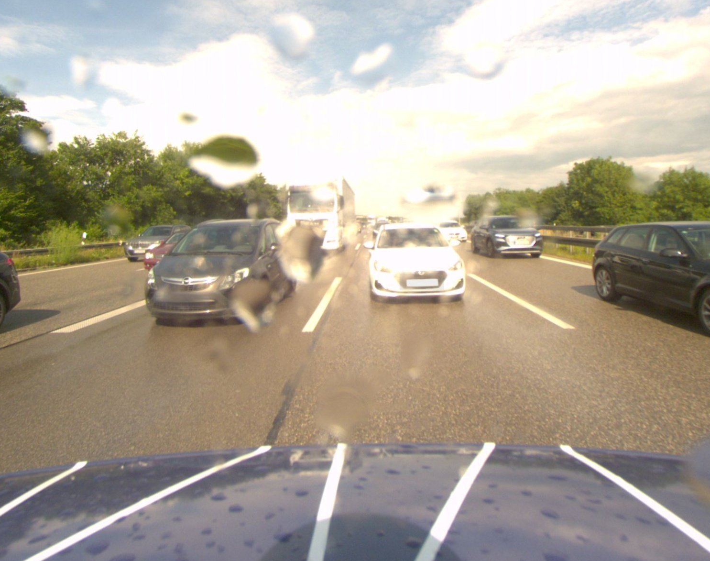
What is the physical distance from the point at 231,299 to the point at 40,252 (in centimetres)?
1633

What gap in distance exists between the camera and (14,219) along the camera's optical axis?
20.1 metres

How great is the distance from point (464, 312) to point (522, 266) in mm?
7668

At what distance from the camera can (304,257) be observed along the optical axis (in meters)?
20.2

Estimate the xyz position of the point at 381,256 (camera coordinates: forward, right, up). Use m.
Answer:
(8.86, 0.52, 0.53)

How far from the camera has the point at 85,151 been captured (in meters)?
30.7

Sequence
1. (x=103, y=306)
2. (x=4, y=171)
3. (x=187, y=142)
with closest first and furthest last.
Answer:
(x=103, y=306) → (x=4, y=171) → (x=187, y=142)

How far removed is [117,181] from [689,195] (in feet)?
185

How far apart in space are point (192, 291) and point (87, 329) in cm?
245

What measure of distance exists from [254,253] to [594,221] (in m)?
71.8

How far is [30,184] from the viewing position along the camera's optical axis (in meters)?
21.3

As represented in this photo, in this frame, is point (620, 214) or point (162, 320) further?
point (620, 214)

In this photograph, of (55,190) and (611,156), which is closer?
(55,190)

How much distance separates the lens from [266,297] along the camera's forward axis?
748 cm

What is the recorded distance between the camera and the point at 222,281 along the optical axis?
251 inches

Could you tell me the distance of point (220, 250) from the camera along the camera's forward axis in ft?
28.9

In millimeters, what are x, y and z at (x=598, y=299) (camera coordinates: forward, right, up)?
(8155, 4403, -301)

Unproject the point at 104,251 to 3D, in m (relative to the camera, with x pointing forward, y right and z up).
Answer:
(22.27, -13.11, 1.57)

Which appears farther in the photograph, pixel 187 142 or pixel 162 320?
pixel 187 142

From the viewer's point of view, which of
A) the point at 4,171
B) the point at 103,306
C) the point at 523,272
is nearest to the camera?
the point at 103,306

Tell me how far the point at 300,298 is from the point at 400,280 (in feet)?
8.19

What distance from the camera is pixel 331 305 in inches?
354

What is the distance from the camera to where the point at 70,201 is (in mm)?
26603
